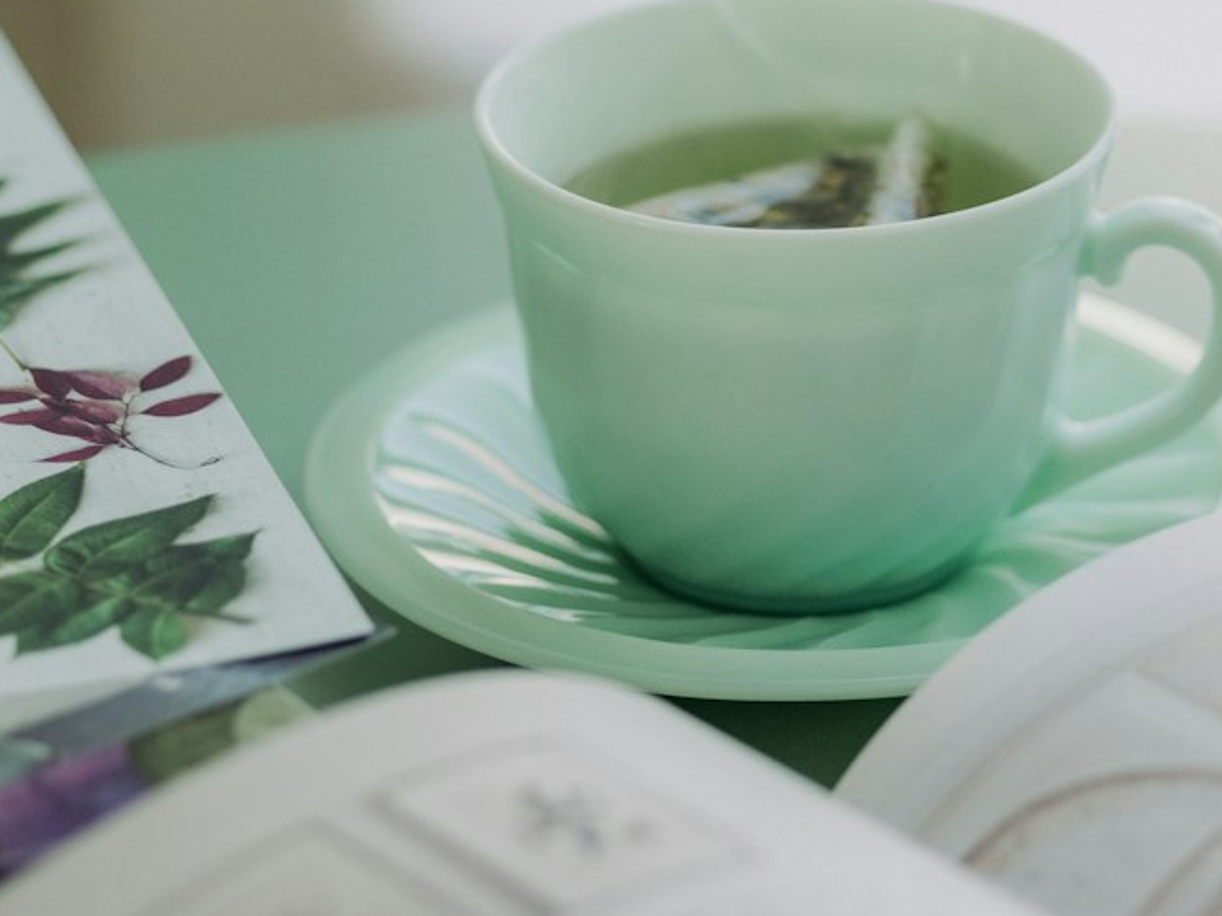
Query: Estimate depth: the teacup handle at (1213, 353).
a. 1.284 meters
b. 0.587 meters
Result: b
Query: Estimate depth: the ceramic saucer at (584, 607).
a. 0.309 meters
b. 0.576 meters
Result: b
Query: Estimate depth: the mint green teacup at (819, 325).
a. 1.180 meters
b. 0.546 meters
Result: b
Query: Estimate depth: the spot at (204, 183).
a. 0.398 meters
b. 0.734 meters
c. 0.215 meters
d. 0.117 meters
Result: b
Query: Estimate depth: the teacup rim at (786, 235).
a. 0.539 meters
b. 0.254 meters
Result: a
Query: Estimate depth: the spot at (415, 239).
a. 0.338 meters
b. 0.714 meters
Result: b
